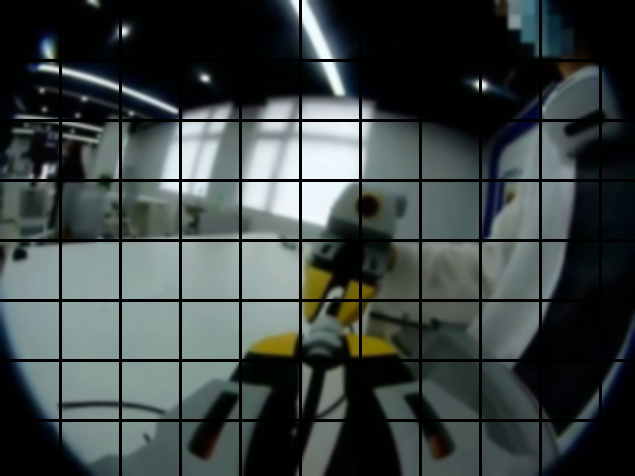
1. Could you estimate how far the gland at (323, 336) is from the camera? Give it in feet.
0.3 feet.
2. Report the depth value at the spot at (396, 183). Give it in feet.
7.3 feet.
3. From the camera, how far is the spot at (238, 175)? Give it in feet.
9.0 feet.
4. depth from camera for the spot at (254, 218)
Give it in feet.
8.9 feet.
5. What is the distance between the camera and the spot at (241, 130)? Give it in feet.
8.8 feet.
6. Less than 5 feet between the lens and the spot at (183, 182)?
Nope.
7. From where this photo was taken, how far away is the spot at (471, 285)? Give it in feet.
0.9 feet.
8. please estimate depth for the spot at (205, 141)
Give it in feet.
9.4 feet.
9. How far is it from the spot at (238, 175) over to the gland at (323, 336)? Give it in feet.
10.0 feet.
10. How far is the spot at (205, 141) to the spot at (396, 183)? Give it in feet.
10.0 feet.
